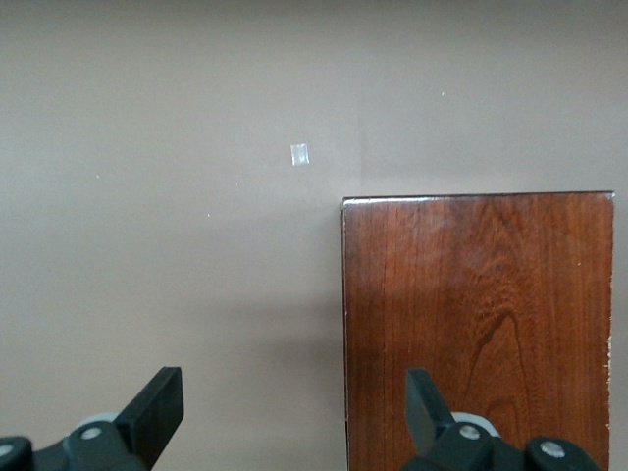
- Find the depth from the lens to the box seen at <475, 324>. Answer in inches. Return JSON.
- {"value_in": 14.5}
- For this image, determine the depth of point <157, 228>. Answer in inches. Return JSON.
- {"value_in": 23.0}
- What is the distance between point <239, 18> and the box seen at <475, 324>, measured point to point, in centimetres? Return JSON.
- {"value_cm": 52.7}
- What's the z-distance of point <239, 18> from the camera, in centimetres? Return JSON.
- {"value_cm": 56.0}
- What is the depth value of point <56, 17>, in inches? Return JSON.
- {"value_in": 22.4}
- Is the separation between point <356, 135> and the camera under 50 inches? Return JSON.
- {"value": true}
